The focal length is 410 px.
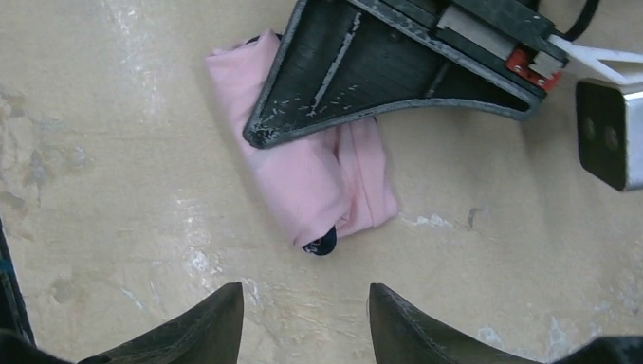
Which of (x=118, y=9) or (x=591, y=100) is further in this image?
(x=118, y=9)

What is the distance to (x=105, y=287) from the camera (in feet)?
0.742

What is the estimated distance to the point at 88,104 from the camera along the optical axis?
22.3cm

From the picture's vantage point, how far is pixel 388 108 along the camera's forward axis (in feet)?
0.569

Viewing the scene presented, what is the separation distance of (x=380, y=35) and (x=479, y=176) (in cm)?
10.3

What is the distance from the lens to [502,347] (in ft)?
0.747

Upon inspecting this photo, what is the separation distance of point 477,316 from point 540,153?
0.095 meters

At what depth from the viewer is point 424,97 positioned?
0.169 meters

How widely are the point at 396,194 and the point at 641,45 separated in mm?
153

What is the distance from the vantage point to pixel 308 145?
198 millimetres

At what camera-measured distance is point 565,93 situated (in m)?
0.223

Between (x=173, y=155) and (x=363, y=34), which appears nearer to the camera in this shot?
(x=363, y=34)

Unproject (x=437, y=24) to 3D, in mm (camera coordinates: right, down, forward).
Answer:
(42, -57, 151)

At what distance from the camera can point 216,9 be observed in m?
0.221

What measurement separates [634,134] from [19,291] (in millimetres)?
306

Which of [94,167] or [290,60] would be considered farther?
[94,167]

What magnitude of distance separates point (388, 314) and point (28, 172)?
0.717 ft

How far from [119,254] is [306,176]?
118mm

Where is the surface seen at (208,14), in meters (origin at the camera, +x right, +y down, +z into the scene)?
(-0.061, -0.090, 0.221)

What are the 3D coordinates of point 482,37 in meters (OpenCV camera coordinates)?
(0.058, -0.053, 0.152)

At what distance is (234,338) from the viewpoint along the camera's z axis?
11.5 cm
